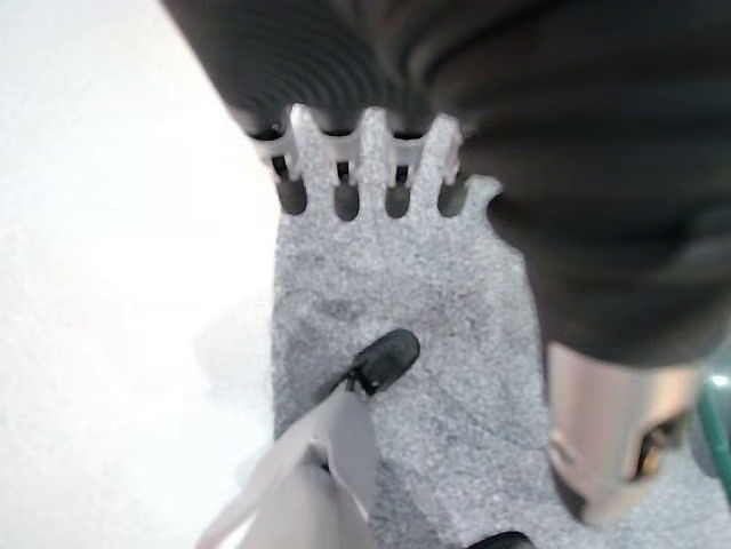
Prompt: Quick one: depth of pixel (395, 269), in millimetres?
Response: 626 millimetres.

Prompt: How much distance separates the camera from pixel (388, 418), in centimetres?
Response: 59.5 centimetres.

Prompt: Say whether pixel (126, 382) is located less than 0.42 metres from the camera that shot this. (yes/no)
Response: No.

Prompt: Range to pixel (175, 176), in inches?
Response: 26.0 inches.

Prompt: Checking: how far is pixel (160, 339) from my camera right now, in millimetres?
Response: 627 millimetres.

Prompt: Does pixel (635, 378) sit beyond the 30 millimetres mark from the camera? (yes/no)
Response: Yes.

